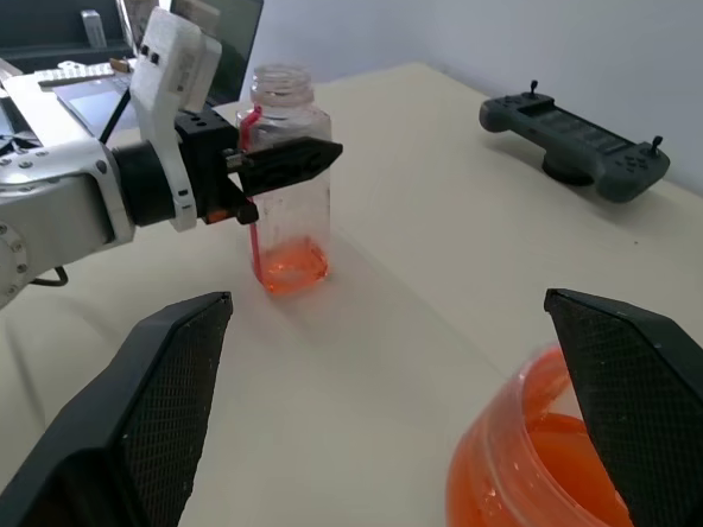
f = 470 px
If I'm looking through this camera, how far away is the surface at column 62, row 196? A rough figure will do. Its depth is about 24 cm.
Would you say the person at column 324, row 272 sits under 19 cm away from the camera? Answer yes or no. I can't see the person here.
Is it the case that the surface at column 425, row 525 is closer to the camera than the surface at column 627, row 444? Answer yes or no. No
Which one is closer to the lens, the surface at column 171, row 370 or the little orange drink at column 291, row 266, in this image? The nearer one is the surface at column 171, row 370.
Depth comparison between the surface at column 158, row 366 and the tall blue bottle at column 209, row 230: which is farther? No tall blue bottle in view, so I can't say.
